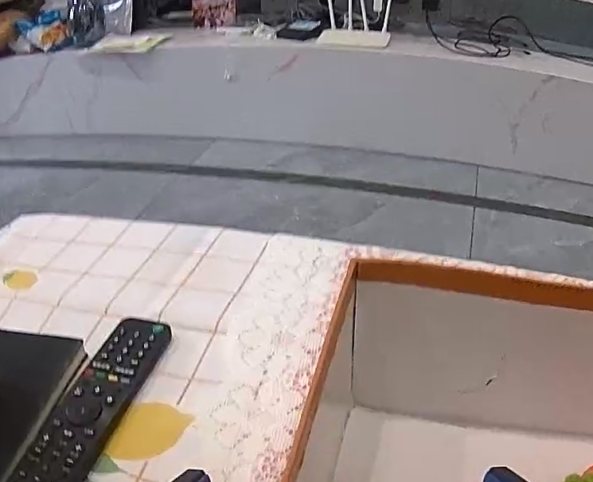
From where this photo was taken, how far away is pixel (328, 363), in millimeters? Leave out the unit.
259
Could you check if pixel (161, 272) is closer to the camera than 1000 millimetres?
yes
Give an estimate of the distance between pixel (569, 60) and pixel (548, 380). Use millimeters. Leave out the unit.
1544
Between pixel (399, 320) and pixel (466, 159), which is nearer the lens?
pixel (399, 320)
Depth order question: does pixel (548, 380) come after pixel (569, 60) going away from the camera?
no
